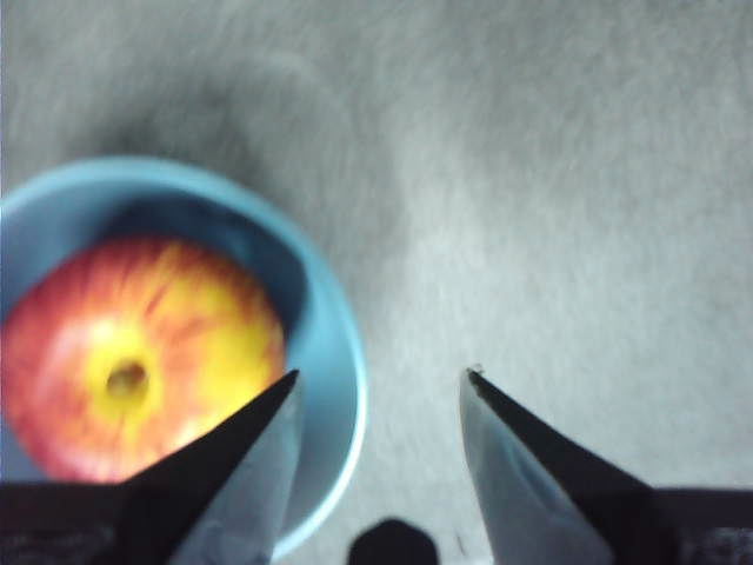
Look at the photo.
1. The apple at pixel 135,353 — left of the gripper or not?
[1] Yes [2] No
1
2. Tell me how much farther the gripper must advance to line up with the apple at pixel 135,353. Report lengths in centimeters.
0.7 centimeters.
